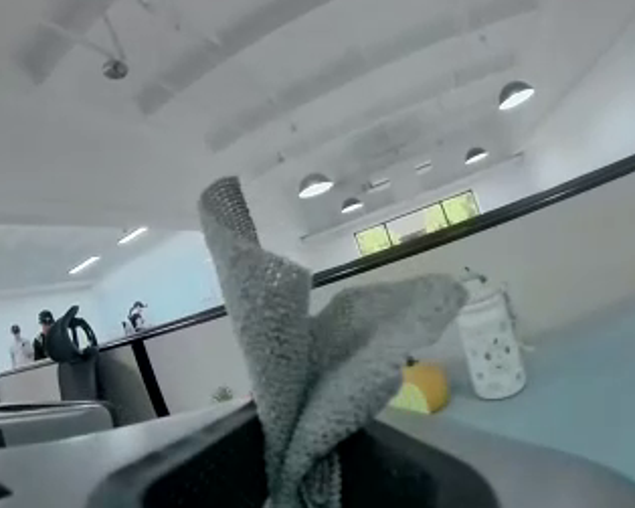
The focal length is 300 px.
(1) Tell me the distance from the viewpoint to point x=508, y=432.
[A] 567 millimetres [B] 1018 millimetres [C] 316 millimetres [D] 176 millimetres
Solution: C
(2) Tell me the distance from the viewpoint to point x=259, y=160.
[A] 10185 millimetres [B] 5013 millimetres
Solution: B
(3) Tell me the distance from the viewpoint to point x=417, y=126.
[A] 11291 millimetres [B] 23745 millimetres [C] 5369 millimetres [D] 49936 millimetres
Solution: C
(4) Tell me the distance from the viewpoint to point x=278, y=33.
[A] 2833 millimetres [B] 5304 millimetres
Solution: A
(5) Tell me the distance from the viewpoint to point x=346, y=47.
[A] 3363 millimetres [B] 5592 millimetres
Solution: A
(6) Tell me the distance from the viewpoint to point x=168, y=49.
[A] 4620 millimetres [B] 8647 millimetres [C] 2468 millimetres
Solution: C
